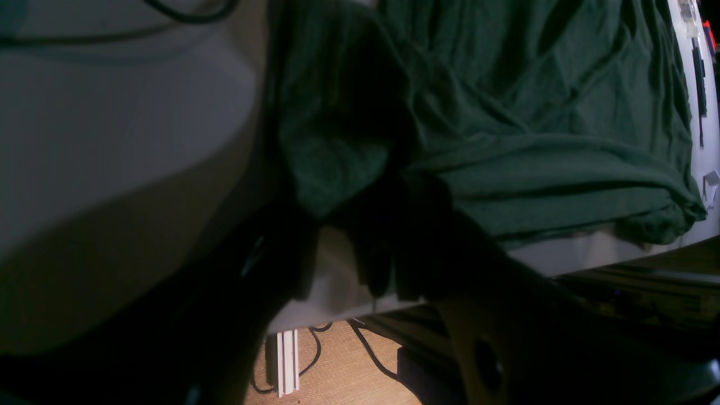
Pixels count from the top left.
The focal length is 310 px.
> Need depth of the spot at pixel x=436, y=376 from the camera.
32.6 centimetres
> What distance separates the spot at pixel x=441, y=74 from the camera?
14.8 centimetres
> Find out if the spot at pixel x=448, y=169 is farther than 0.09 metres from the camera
yes
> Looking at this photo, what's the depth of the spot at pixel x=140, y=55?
9.1 centimetres
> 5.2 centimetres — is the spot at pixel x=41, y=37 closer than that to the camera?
no
